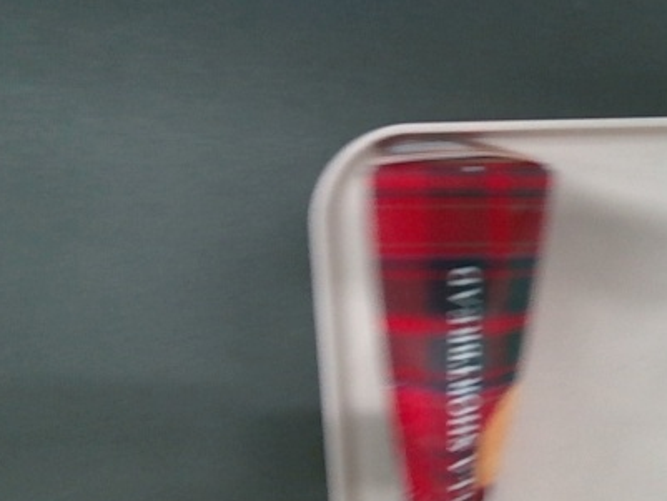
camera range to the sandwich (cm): no sandwich visible
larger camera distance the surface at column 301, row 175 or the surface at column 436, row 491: surface at column 301, row 175
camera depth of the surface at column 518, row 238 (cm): 13
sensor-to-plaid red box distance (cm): 13
